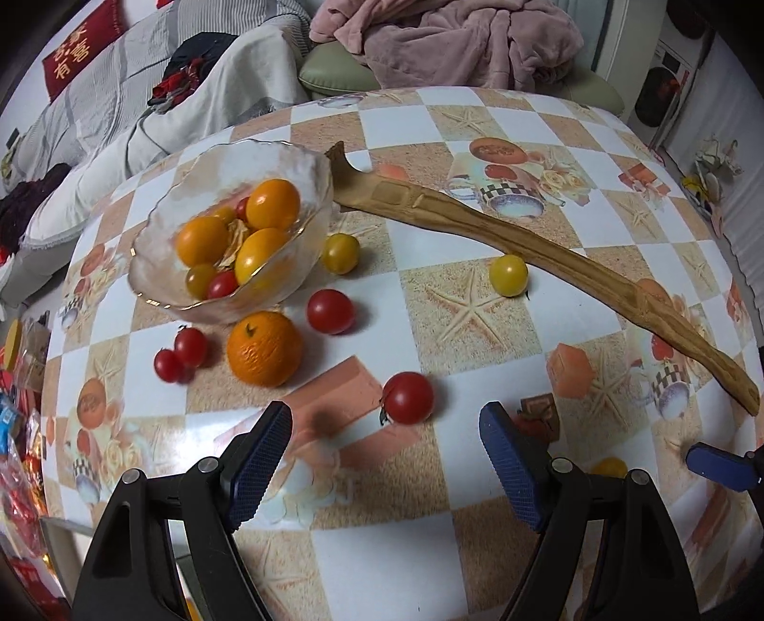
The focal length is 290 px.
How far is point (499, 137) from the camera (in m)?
0.214
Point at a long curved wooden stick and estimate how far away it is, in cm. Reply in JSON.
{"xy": [534, 238], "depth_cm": 15.8}
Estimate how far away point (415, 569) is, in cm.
10.1
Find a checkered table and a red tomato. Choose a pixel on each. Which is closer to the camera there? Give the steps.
Checkered table: pixel (477, 124), depth ~ 22.1 cm
Red tomato: pixel (408, 397), depth ~ 11.7 cm
Depths: 11.7 < 22.1
Answer: red tomato
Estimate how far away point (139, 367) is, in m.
0.146
